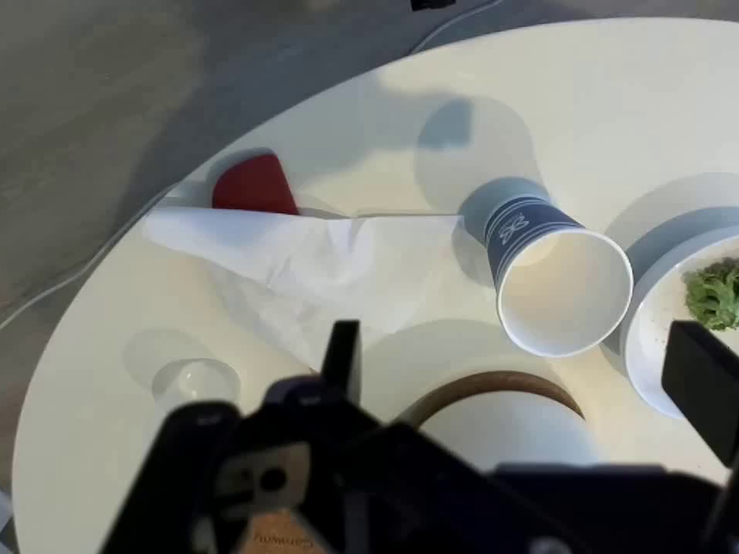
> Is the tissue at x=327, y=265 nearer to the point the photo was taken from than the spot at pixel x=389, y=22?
Yes
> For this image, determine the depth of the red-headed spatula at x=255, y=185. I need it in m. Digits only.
0.414
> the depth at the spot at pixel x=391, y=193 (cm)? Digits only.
43.5
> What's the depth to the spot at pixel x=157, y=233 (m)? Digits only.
0.403
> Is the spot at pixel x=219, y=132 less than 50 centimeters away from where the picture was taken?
No
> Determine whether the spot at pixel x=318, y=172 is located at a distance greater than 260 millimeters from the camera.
Yes
